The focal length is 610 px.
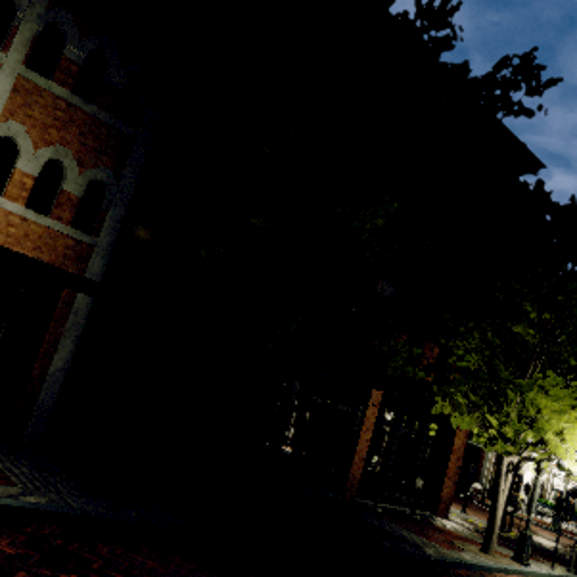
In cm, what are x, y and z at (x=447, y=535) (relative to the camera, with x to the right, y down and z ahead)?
(454, 711, 1870)

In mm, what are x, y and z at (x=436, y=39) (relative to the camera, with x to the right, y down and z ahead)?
(3045, -5285, 12840)

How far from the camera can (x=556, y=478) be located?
42.7 meters

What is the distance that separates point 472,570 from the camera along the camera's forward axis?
49.8 ft

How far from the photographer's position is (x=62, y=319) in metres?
12.2

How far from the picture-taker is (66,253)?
12107 mm

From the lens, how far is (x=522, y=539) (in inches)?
701

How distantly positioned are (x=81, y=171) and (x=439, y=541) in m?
13.2

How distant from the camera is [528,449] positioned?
17603mm

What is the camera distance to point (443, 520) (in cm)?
2216

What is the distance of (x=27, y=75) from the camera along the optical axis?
36.8 feet

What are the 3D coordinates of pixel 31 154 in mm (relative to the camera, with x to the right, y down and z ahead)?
(-5021, -2647, 11456)

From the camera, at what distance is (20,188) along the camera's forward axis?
11.4m
